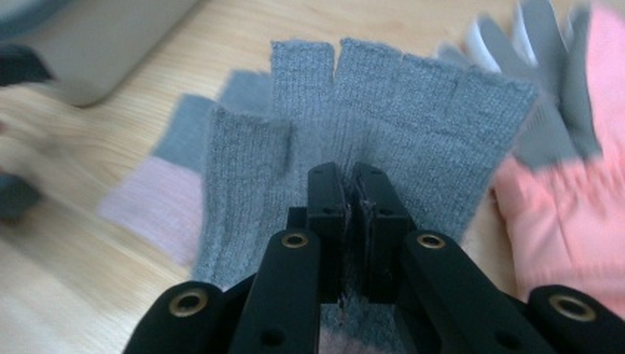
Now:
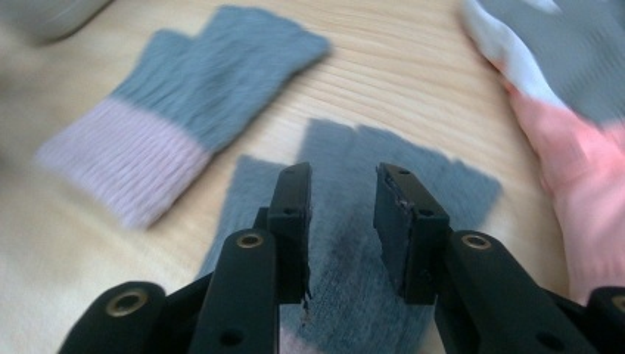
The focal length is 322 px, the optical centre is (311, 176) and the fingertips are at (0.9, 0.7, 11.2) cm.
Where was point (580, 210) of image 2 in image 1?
[521, 234]
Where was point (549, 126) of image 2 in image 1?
[501, 172]
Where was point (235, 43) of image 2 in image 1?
[250, 103]
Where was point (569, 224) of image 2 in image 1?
[515, 245]
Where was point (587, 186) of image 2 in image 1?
[525, 217]
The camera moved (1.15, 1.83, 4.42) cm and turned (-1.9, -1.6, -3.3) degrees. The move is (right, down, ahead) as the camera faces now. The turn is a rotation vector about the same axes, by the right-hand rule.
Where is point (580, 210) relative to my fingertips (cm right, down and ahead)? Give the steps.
Match in image 1: (521, 234)
Lens distortion: small
Without the rotation = (521, 234) rotated by (1.9, 1.6, 3.3) degrees = (529, 236)
Shift in x = 529 - 580 = -51 px
Pixels from centre = 529 - 311 = 218 px
Depth = (focal length * move right - pixels from centre * move ahead) / shift = (322 * 1.15 - 218 * 4.42) / (-51) = (370.3 - 963.56) / (-51) = -593.26 / (-51) = 11.6 cm
Right of the camera = (x - centre x) * depth / focal length = (580 - 311) * 11.6 / 322 = 9.7 cm
Down from the camera = (y - centre y) * depth / focal length = (210 - 176) * 11.6 / 322 = 1.2 cm
From the fingertips = (right, down, depth) - fingertips = (9.7, 1.2, 11.6) - (0.9, 0.7, 11.2) = (8.8, 0.5, 0.4) cm
Between the fingers? no
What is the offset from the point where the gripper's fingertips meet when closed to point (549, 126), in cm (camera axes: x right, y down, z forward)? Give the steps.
Match in image 1: (501, 172)
Lens distortion: small
Without the rotation = (501, 172) rotated by (1.9, 1.6, 3.3) degrees = (514, 173)
Shift in y = 173 - 126 = 47 px
Pixels from centre = 173 - 176 = -3 px
Depth = (focal length * move down - pixels from centre * move ahead) / shift = (322 * 1.83 - (-3) * 4.42) / 47 = (589.26 - (-13.26)) / 47 = 602.52 / 47 = 12.8 cm
Right of the camera = (x - centre x) * depth / focal length = (549 - 311) * 12.8 / 322 = 9.5 cm
Down from the camera = (y - centre y) * depth / focal length = (126 - 176) * 12.8 / 322 = -2.0 cm
From the fingertips = (right, down, depth) - fingertips = (9.5, -2.0, 12.8) - (0.9, 0.7, 11.2) = (8.6, -2.7, 1.6) cm
Between the fingers? no
